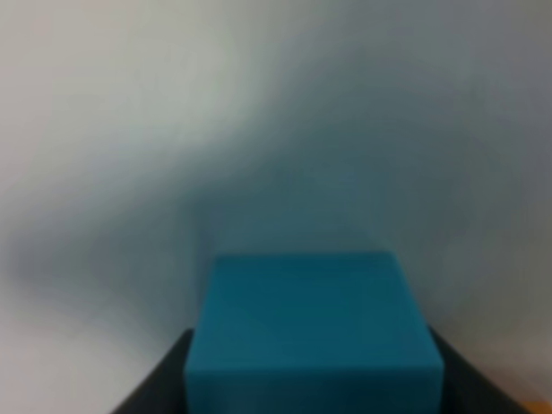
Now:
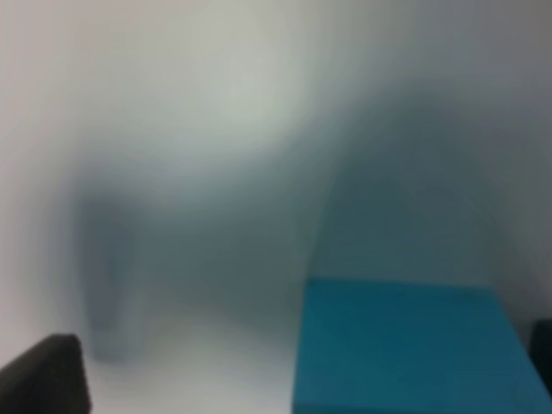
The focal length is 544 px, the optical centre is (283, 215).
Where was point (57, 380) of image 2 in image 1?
on the gripper
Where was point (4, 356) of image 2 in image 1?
out of view
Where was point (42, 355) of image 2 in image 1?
on the gripper
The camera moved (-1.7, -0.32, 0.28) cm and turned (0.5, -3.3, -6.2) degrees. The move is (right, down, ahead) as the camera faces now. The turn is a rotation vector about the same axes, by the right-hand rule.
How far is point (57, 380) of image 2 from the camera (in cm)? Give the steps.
Same point in image 1: it moves with the camera, so can't triangulate
Depth ≈ 10.6 cm
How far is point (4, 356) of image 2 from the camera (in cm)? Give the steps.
Same point in image 1: out of view, so can't triangulate
Depth ≈ 14.9 cm
